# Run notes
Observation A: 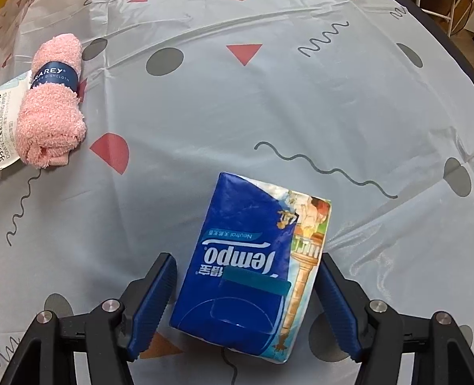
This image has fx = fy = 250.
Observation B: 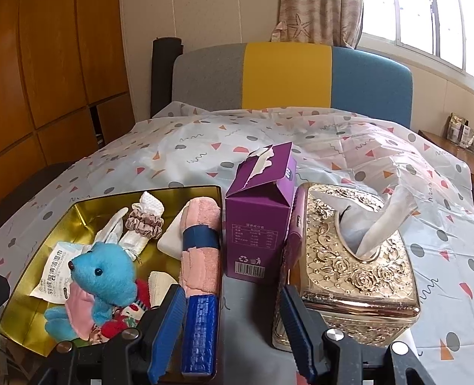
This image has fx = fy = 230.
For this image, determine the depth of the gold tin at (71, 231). Roughly 335 millimeters
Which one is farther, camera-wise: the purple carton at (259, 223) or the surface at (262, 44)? The surface at (262, 44)
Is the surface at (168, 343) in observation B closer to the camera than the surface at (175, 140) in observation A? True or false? True
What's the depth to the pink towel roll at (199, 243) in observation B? Roughly 250 millimeters
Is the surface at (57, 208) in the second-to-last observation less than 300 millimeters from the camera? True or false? True
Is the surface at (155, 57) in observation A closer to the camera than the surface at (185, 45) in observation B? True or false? True
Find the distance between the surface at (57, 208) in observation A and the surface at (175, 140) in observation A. Roughly 99 millimeters
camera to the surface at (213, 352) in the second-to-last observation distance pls Roughly 108 millimeters
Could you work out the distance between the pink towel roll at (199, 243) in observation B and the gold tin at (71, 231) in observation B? Roughly 268 millimeters
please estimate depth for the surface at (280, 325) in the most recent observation Roughly 169 millimeters
